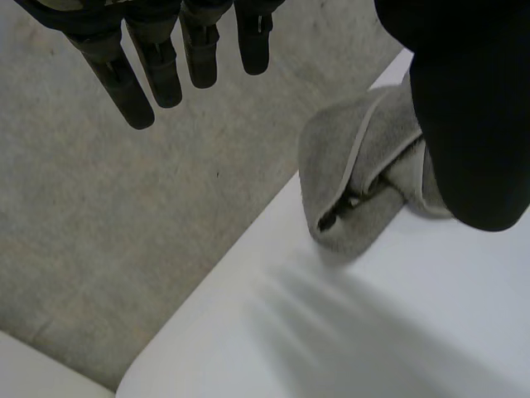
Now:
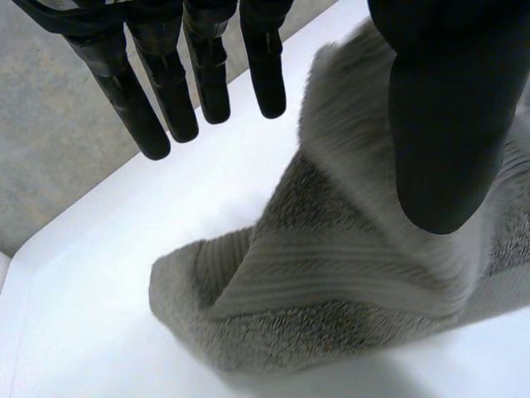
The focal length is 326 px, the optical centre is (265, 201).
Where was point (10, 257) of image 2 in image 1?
[114, 389]
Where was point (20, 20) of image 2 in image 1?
[112, 125]
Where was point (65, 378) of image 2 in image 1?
out of view
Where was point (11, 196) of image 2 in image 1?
[110, 316]
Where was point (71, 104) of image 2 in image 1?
[164, 199]
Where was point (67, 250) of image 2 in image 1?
[186, 380]
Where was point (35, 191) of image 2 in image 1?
[134, 306]
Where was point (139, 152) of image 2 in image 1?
[238, 239]
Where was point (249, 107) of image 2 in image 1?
hidden
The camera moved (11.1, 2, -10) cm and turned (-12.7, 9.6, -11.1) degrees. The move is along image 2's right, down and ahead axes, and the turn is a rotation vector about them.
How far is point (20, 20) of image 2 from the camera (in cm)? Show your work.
In image 1: (112, 125)
Lens distortion: small
Without the rotation = (112, 125) rotated by (12.7, -9.6, 11.1) degrees = (49, -11)
Parallax in y = -11 - 20 = -31 px
Pixels from centre = -11 - 201 = -212 px
Depth = (focal length × move down - pixels from centre × move ahead) / parallax = (326 × 2 - (-212) × (-10)) / (-31) = (652 - 2120) / (-31) = -1468 / (-31) = 47.4 cm
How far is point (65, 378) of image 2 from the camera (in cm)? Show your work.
In image 1: out of view, so can't triangulate
Estimated depth ≈ 28.2 cm
